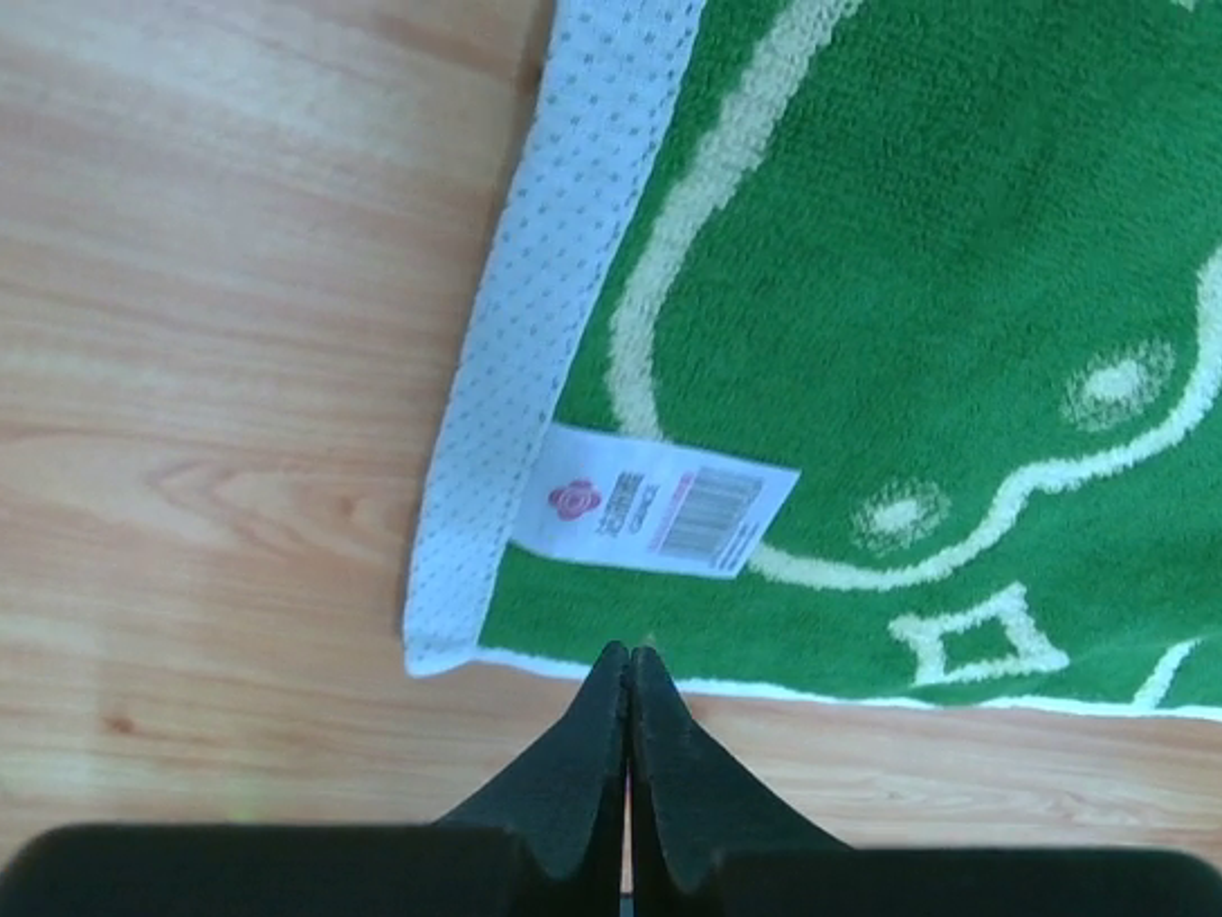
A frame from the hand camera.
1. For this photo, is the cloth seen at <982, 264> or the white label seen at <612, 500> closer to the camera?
The cloth is the nearer one.
